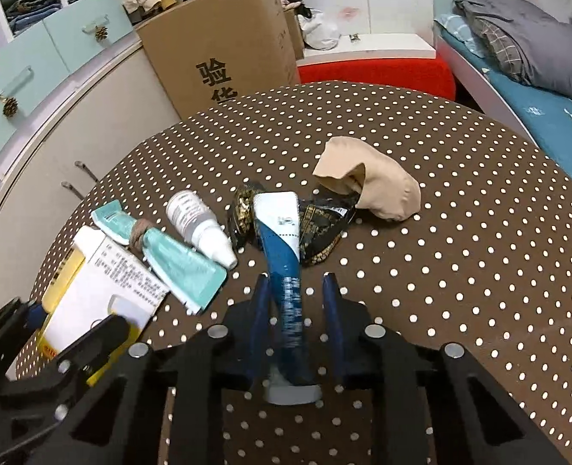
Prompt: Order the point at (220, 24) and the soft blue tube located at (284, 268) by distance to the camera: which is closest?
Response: The soft blue tube located at (284, 268), by the look of it.

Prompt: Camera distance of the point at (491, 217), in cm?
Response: That's 12.4 centimeters.

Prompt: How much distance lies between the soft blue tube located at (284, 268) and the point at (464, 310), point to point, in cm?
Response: approx 9.2 centimeters

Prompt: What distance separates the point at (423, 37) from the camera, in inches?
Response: Its depth is about 40.6 inches.

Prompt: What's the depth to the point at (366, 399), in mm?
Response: Its depth is about 97 millimeters.

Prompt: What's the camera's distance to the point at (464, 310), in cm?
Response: Roughly 10.5 centimeters from the viewpoint.

